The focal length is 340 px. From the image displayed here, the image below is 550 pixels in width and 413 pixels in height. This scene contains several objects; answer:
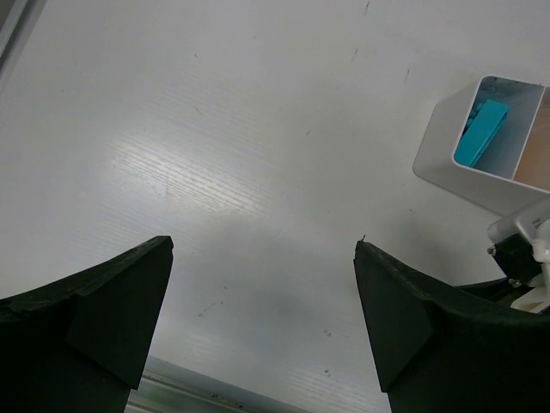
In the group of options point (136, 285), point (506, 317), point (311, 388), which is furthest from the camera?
point (311, 388)

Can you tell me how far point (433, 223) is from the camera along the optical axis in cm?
37.4

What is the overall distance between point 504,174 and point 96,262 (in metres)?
0.388

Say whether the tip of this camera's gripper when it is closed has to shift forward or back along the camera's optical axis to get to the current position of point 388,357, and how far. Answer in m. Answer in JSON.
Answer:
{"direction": "back", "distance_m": 0.044}

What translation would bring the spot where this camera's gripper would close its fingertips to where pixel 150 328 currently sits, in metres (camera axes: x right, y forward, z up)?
(-0.041, -0.021, -0.029)

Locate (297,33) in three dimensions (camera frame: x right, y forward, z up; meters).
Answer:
(0.025, 0.361, 0.190)

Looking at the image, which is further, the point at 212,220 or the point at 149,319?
the point at 212,220

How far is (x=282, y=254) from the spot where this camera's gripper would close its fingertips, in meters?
0.204

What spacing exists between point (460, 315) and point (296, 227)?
0.287m

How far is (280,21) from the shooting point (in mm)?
359

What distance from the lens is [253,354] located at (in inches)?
13.52

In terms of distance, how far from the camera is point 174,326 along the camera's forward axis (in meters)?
0.334

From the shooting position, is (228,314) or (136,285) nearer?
(136,285)

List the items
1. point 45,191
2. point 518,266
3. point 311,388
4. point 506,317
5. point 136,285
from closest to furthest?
point 506,317
point 136,285
point 518,266
point 45,191
point 311,388

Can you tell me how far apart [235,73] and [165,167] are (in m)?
0.121

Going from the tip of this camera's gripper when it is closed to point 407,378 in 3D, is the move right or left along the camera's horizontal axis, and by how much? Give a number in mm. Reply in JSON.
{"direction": "right", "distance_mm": 42}

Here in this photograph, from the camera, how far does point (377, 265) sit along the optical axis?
116mm

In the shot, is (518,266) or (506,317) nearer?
(506,317)

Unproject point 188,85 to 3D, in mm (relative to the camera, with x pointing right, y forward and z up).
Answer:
(-88, 344, 127)

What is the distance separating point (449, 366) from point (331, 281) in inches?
11.52

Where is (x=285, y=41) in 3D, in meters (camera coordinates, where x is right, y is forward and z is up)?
(0.011, 0.359, 0.179)

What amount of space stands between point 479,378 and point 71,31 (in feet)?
1.364

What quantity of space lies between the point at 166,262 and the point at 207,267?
0.653 feet

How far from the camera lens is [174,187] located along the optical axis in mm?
339

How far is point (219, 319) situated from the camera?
13.39 inches

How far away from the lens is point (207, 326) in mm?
338

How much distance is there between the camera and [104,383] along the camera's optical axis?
94 millimetres
